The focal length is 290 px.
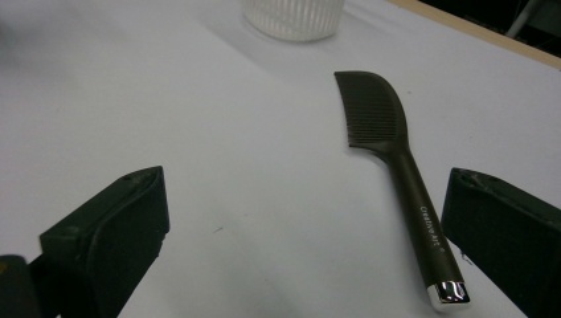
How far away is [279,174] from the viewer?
0.676ft

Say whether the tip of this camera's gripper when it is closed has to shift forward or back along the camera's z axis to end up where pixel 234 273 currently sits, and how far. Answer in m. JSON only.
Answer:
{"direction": "forward", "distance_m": 0.049}

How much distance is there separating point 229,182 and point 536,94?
31.1cm

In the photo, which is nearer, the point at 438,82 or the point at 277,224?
the point at 277,224

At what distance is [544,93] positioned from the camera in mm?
286

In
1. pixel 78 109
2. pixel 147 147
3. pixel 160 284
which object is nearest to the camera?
pixel 160 284

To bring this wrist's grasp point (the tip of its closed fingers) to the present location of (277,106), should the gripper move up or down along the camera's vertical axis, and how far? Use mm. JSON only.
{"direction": "up", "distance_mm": 52}

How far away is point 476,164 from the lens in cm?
22.1

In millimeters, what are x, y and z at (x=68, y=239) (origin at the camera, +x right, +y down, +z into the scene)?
(-39, 15, 52)

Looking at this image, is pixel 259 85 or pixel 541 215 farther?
pixel 259 85

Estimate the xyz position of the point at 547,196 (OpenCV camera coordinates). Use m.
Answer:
(0.192, 0.027, 0.206)

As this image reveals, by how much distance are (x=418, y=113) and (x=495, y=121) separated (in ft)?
0.225

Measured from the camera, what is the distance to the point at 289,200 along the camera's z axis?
19.3cm

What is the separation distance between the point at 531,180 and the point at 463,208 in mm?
188

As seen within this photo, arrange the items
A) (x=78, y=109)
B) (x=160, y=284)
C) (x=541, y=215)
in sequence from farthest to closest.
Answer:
(x=78, y=109), (x=160, y=284), (x=541, y=215)

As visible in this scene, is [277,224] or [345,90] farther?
[345,90]

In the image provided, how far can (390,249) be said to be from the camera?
17.5cm

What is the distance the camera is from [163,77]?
27.1 cm

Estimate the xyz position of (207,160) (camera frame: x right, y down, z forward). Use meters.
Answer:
(-0.053, 0.002, 0.211)

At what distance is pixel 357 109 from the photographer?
0.813 feet

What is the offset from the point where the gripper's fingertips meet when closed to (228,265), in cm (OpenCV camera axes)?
(-3.8, 5.4, 5.1)

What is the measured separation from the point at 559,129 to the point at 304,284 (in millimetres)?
269

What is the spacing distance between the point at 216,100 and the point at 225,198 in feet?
0.336

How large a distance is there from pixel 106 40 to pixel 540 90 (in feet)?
1.490

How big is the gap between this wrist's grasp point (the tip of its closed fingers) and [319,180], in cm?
9.4

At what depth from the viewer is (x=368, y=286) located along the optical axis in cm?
16.0

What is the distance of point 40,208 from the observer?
179mm
